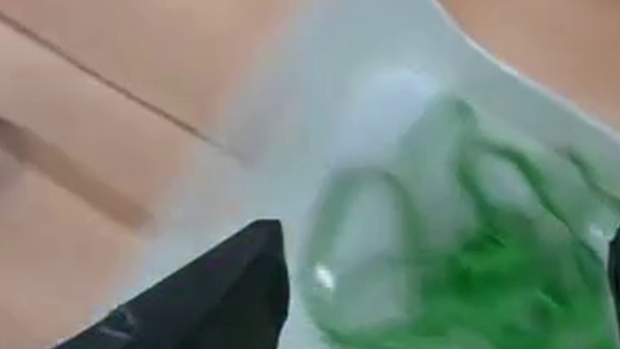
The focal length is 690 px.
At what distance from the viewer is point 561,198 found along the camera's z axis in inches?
9.69

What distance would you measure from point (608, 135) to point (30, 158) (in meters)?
0.228

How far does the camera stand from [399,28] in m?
0.268

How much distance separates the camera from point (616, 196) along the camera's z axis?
0.243m

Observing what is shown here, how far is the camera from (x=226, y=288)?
0.081 m

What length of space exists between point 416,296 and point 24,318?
0.508ft

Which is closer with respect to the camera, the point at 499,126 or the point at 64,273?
the point at 499,126

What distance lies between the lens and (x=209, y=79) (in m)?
0.282

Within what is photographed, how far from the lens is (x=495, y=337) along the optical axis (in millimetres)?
245

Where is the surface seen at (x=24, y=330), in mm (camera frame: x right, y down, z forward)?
(-110, 61, 289)

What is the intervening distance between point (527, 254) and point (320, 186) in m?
0.081

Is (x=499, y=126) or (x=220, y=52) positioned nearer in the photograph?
(x=499, y=126)

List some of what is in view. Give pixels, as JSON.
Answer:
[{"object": "green bands", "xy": [495, 281]}]

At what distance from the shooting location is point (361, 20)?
271mm

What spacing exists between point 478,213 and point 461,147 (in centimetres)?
2.5

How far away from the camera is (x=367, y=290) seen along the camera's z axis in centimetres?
25.8

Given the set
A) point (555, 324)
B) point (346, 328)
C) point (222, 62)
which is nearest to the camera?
point (555, 324)

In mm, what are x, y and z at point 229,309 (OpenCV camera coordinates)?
(-9, 15, 80)
